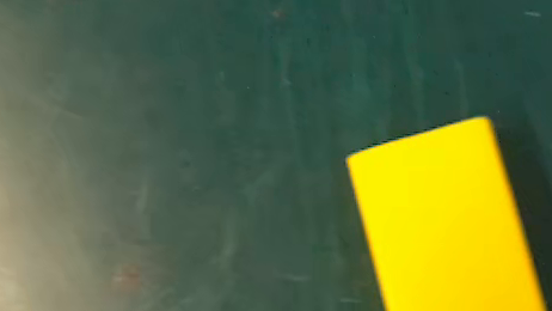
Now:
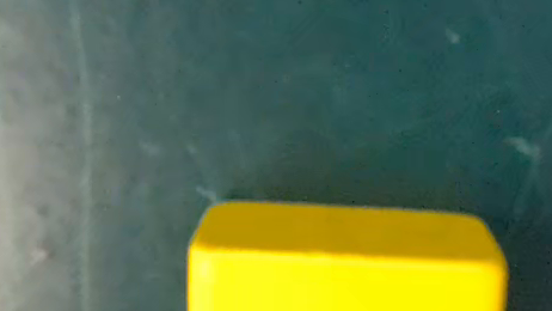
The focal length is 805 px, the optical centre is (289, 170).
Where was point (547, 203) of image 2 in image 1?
out of view
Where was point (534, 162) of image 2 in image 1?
out of view
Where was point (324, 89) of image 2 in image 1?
out of view
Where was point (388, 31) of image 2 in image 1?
out of view
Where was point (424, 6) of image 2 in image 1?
out of view
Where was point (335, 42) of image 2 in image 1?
out of view
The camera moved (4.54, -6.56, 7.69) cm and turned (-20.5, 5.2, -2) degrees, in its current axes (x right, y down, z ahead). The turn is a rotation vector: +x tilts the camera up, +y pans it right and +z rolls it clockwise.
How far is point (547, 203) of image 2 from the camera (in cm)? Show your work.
In image 1: out of view, so can't triangulate
Depth ≈ 8.6 cm
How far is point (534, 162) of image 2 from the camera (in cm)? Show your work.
In image 1: out of view, so can't triangulate
Depth ≈ 8.5 cm
